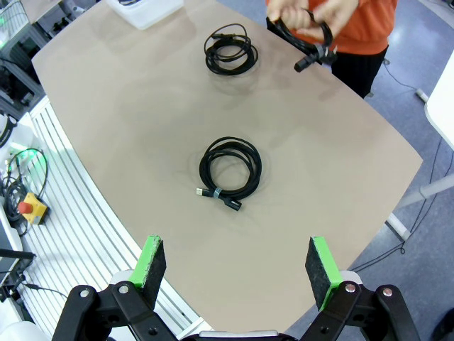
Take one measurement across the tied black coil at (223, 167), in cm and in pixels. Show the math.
Physical size ~ 12.5 cm
Opposite edges: (201, 158), (258, 182)
Apparent size = sqrt((258 - 201)**2 + (182 - 158)**2) = 62 px
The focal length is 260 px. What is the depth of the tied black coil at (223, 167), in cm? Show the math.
Depth = focal length * physical size / apparent size = 260 * 12.5 / 62 = 52.4 cm
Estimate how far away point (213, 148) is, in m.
0.550
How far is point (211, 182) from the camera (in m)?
0.510
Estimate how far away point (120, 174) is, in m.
0.552
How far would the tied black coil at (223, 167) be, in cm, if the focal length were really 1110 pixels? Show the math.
Depth = focal length * physical size / apparent size = 1110 * 12.5 / 62 = 223.8 cm
